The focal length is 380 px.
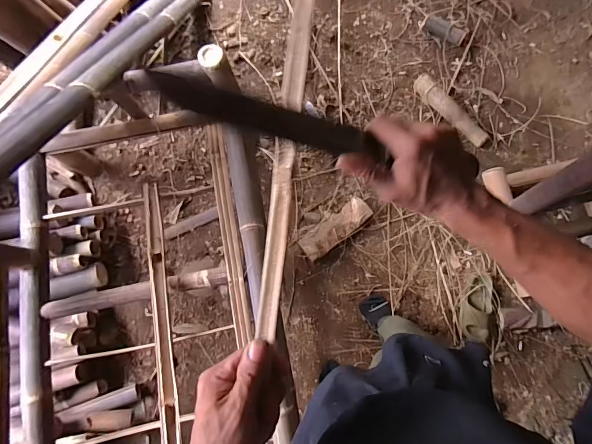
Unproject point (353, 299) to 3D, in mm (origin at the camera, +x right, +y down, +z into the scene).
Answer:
(214, 283, 1369)

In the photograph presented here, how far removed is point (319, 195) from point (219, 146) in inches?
16.90

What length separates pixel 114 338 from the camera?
4.631ft

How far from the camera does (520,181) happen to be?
4.227ft

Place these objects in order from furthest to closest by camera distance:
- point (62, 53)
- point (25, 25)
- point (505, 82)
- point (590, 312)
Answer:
point (505, 82) → point (25, 25) → point (62, 53) → point (590, 312)

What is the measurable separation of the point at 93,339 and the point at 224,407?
1209 mm

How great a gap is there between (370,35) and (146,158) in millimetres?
1048

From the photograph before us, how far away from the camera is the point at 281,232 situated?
0.34 m

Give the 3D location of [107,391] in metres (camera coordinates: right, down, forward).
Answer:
(-0.615, 0.561, 1.327)

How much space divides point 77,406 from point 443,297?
125.2 cm

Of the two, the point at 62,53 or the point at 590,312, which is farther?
the point at 62,53

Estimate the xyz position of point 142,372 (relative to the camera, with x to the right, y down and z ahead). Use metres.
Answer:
(-0.523, 0.522, 1.378)

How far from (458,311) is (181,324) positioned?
3.230 feet

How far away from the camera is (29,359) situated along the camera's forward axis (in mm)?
1096

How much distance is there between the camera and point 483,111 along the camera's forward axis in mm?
1472

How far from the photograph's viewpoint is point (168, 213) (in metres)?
1.51

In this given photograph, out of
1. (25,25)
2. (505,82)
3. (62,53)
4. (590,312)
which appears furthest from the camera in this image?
(505,82)

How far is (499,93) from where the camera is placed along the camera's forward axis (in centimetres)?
147.3

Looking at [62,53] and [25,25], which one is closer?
[62,53]

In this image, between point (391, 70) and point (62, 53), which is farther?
point (391, 70)

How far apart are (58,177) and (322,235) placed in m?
0.99

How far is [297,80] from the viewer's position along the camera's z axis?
1.097ft

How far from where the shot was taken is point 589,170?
803mm
